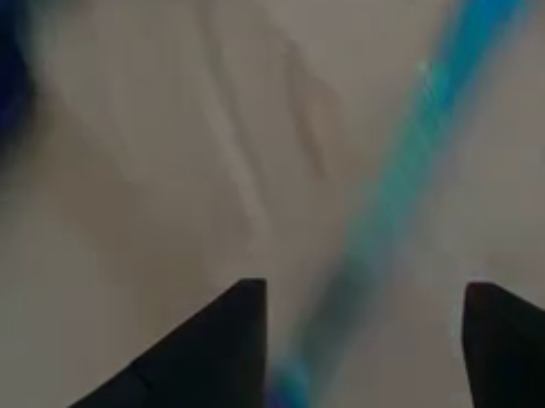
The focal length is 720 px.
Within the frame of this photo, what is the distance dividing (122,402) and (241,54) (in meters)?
0.097

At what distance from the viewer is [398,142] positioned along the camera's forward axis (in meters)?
0.146

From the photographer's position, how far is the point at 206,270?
14.6 cm

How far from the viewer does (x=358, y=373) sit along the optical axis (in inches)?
5.56

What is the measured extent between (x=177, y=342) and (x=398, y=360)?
0.071 meters

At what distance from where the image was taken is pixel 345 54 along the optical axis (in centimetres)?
14.9

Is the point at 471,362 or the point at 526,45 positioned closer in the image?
the point at 471,362

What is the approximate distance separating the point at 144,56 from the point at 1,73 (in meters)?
0.029

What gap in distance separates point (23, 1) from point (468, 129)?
0.097m

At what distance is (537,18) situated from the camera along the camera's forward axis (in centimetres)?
14.7

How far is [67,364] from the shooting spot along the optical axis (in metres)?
0.145

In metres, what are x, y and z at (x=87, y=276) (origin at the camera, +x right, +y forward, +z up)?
(-0.037, 0.147, -0.015)

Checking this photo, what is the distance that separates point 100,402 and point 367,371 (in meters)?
0.082

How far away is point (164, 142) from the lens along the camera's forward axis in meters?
0.149

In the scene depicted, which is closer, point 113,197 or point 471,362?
point 471,362

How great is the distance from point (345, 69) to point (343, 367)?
6.1 cm

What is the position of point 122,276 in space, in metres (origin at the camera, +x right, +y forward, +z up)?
(-0.030, 0.147, -0.015)

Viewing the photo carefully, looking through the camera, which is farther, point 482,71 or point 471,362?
point 482,71

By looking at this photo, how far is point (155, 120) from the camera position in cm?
15.0

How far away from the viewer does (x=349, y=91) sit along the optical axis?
0.485 feet

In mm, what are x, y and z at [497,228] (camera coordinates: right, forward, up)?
(46, 143, -5)
